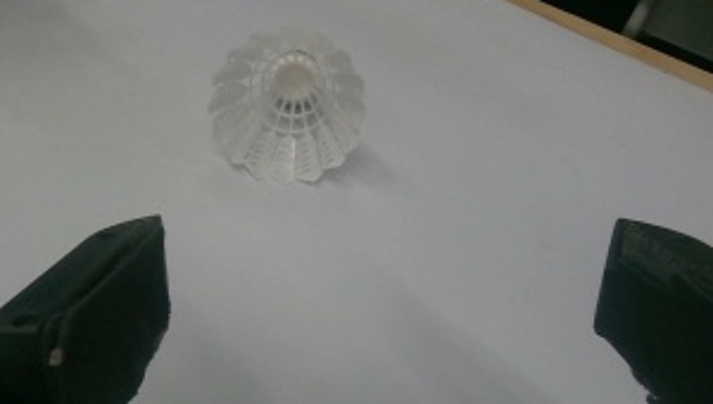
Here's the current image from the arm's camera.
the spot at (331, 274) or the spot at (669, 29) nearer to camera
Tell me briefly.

Should be the spot at (331, 274).

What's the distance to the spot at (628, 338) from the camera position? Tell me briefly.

Somewhere near 86mm.

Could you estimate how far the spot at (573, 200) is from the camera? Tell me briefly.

Approximately 249mm.

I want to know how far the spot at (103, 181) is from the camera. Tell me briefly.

Roughly 201mm from the viewpoint.

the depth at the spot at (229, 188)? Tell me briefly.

The depth is 212mm.

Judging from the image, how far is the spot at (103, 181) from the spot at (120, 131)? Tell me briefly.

Close to 34mm.

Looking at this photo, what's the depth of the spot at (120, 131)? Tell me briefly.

The camera is 225mm from the spot at (120, 131).

